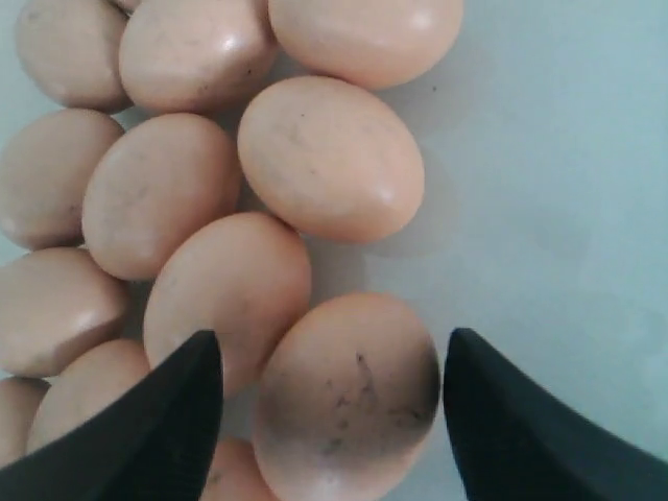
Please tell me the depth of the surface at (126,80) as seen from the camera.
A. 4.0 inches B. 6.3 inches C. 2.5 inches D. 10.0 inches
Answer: B.
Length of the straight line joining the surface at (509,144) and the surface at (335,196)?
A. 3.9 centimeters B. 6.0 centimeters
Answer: B.
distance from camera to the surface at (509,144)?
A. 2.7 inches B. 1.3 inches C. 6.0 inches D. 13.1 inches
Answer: C.
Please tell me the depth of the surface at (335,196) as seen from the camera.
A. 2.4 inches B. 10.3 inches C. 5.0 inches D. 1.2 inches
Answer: C.
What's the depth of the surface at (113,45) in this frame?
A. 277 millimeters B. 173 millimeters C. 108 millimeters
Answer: B.
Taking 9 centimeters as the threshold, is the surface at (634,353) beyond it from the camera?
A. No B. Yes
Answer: B.
